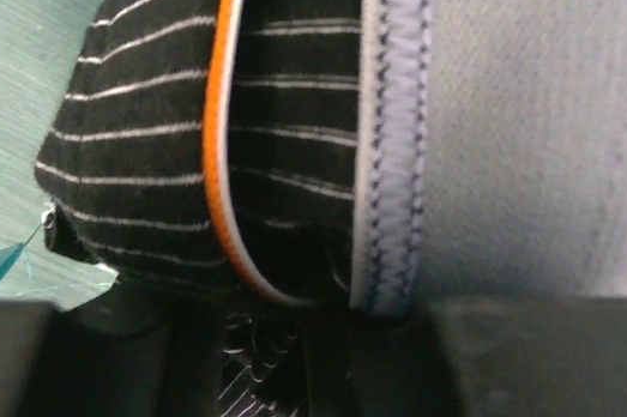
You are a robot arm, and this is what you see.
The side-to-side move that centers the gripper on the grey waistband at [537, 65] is 3.0cm to the right.
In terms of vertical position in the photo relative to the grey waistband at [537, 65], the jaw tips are further down.
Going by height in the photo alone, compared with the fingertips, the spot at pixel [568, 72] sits higher.
